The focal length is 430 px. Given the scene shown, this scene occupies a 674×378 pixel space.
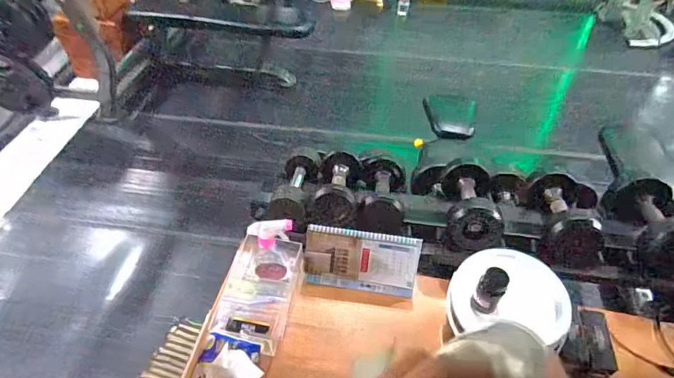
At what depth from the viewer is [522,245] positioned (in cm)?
104.1

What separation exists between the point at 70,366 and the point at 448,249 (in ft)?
5.505

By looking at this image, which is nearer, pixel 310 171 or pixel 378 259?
pixel 378 259

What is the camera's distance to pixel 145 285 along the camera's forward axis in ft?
7.017

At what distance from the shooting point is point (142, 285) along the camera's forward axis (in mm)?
2141

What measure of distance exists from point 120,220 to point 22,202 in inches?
19.55

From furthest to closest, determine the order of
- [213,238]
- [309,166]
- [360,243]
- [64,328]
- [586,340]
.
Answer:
[213,238], [64,328], [309,166], [360,243], [586,340]

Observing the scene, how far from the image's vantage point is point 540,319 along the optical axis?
2.416ft

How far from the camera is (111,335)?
6.395 feet

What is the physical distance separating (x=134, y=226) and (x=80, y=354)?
692mm

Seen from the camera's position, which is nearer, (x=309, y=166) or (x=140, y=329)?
(x=309, y=166)

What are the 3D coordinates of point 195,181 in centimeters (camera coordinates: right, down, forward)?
(-79.1, -4.1, 242.3)

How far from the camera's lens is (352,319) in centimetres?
97.9

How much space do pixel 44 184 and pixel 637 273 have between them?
106.56 inches

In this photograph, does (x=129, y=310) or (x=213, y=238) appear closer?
(x=129, y=310)

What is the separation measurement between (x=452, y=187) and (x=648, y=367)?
22.19 inches

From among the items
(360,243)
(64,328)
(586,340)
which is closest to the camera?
(586,340)

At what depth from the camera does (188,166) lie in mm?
2462

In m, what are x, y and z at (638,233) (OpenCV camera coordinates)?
(0.717, 0.105, 1.033)

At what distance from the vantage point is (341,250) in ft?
3.180

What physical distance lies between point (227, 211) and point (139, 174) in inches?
21.58

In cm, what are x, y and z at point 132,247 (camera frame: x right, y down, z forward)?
(-106.4, 30.7, 225.9)

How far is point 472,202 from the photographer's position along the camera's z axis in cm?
103.0
